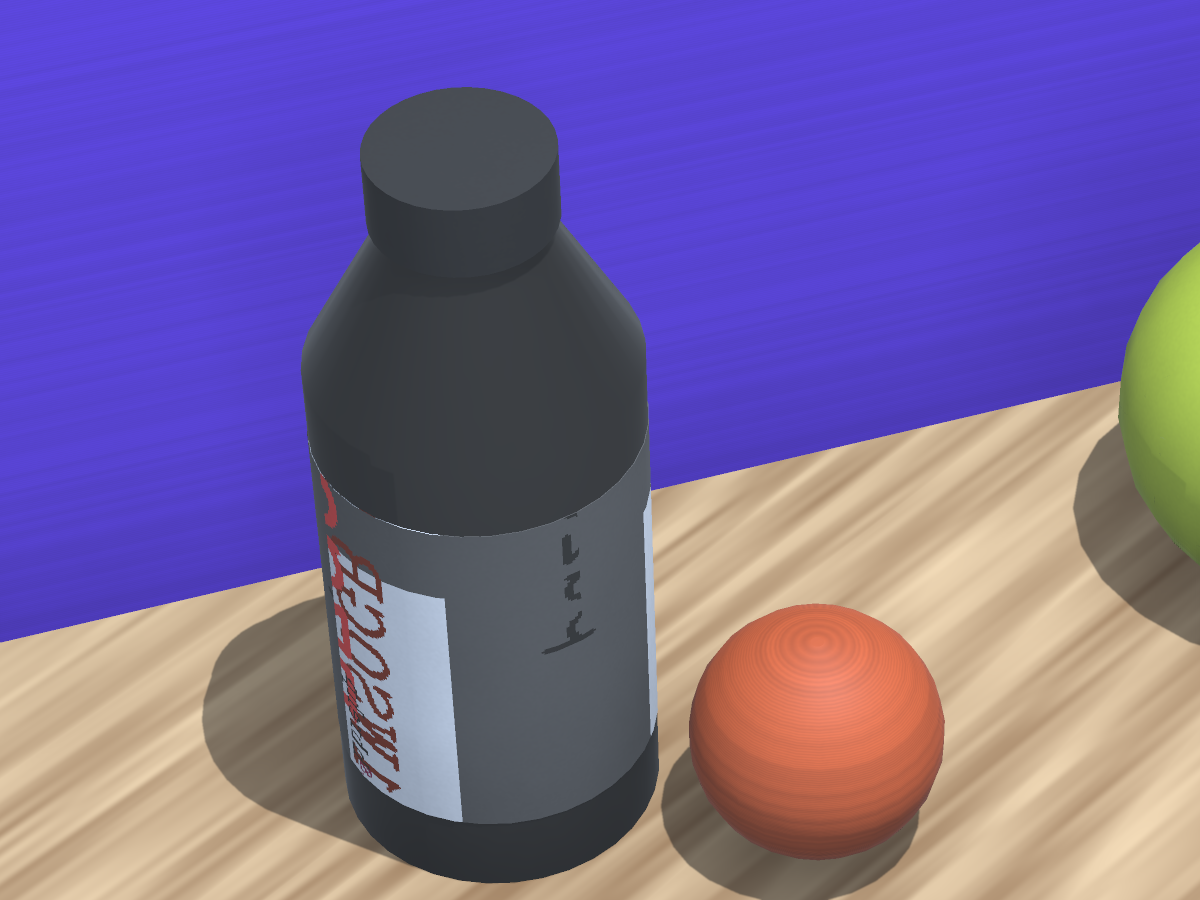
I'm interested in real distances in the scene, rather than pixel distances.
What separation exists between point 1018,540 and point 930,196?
6.6cm

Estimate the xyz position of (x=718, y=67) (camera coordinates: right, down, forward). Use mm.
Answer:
(20, -65, 683)

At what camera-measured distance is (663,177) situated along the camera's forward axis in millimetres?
695

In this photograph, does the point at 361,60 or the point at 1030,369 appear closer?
the point at 361,60

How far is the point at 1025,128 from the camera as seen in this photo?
28.08 inches

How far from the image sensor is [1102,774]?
688 millimetres

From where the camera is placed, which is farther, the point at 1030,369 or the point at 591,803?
the point at 1030,369

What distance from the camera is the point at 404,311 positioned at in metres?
0.61

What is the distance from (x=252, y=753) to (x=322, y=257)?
0.09 m

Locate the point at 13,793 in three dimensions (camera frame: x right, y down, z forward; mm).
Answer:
(-102, 60, 693)

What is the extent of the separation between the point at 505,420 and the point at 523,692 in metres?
0.06

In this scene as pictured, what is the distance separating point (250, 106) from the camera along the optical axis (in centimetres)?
65.9

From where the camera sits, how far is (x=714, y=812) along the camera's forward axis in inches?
26.96

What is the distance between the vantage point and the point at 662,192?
698 millimetres

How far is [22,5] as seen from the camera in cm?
63.2

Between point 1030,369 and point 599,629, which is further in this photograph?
point 1030,369

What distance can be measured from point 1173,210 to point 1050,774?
0.377 feet
